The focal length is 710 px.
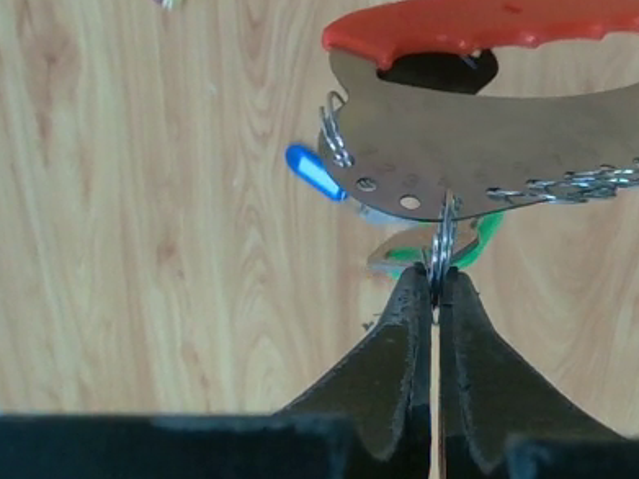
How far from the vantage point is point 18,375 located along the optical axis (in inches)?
29.08

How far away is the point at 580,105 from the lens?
0.162 metres

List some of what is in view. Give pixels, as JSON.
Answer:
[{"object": "green tag", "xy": [482, 237]}, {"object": "keyring", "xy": [589, 126]}]

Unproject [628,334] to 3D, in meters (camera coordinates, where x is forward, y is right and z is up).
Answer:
(0.388, 0.178, -0.055)

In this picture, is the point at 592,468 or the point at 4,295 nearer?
the point at 592,468

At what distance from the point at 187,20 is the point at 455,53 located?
313 mm

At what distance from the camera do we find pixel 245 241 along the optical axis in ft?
1.678

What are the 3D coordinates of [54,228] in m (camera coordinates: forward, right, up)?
(0.614, -0.209, 0.011)

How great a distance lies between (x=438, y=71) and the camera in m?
0.180

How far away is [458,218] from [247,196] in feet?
1.204

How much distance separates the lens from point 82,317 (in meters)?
0.648

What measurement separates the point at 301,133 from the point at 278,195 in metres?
0.050

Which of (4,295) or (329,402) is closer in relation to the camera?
(329,402)

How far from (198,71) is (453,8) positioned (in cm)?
30.4

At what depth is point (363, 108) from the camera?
0.160 m

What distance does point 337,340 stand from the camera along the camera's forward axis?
1.661ft

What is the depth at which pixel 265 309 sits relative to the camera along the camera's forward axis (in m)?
0.531

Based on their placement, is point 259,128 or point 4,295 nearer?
point 259,128
